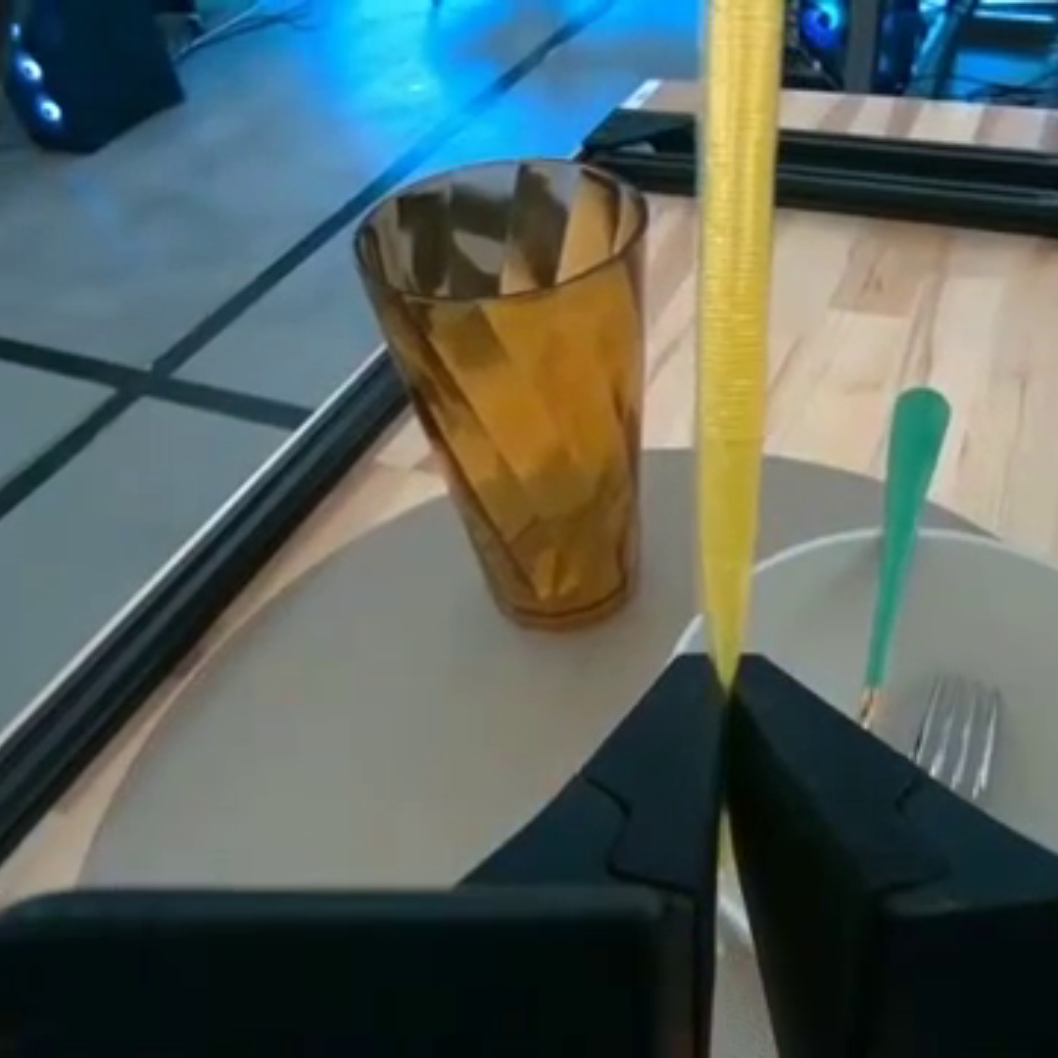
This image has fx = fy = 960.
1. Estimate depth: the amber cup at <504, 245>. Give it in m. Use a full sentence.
The range from the camera to the amber cup at <504, 245> is 0.330 metres.
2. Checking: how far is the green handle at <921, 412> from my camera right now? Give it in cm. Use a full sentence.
From the lens, the green handle at <921, 412> is about 30.0 centimetres away.
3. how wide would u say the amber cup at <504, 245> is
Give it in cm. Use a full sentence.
To fit around the amber cup at <504, 245>, the fingers should spread 7.4 centimetres.
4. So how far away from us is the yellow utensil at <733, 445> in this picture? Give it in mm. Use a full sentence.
The z-distance from the camera to the yellow utensil at <733, 445> is 110 millimetres.
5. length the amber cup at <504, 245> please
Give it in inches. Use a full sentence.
At its longest, the amber cup at <504, 245> measures roughly 6.4 inches.
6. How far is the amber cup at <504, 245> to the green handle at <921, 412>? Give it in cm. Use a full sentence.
The actual distance between the amber cup at <504, 245> and the green handle at <921, 412> is close to 15.2 centimetres.
